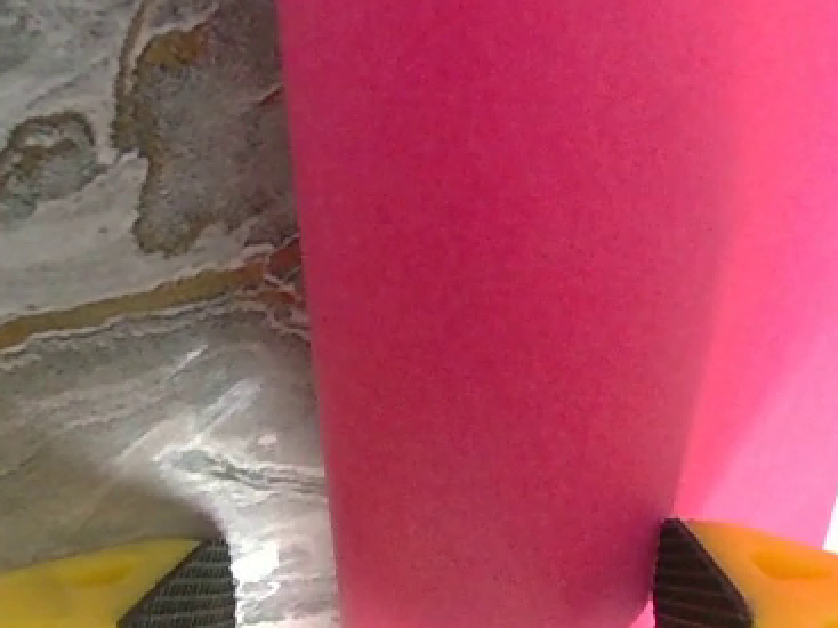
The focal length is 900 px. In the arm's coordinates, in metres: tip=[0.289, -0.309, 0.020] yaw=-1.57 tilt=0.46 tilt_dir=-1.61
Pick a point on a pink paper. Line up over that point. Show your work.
Pink paper: at (594, 138)
Where the gripper would land: (424, 552)
Error right in the image ≈ 0.015 m
Error up in the image ≈ 0.045 m
Image right, in the arm's axes = (cos(yaw), sin(yaw)) = (cos(-1.57), sin(-1.57)) = (0.001, -1.000)
Image up, in the arm's axes = (-sin(yaw), cos(yaw)) = (1.000, 0.001)
Move = error right × image right + error up × image up = 0.015 × (0.001, -1.000) + 0.045 × (1.000, 0.001) = (0.045, -0.015) m
New position = tip + move = (0.289, -0.309) + (0.045, -0.015) = (0.334, -0.324) m
Distance to move = √(0.045² + (-0.015)²) = 0.047 m
Lined up already (within 0.02 m)? 0.047 ≥ 0.02, so no
